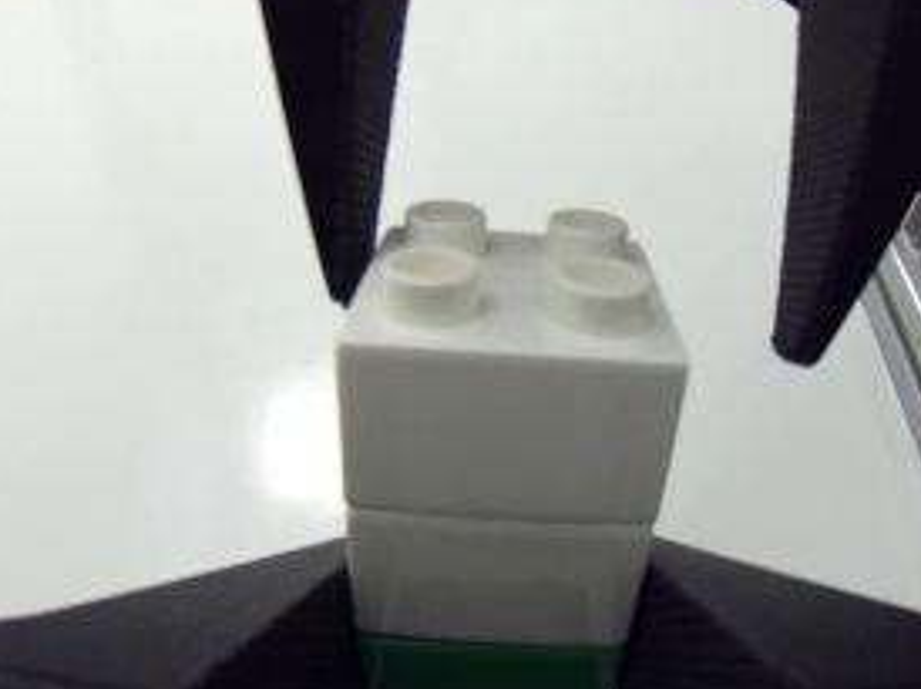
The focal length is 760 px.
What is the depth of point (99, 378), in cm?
30.9
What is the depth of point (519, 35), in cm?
49.4
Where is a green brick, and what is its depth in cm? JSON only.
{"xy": [465, 687], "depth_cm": 8.7}
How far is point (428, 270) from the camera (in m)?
0.08
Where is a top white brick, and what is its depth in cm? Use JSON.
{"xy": [509, 351], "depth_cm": 7.1}
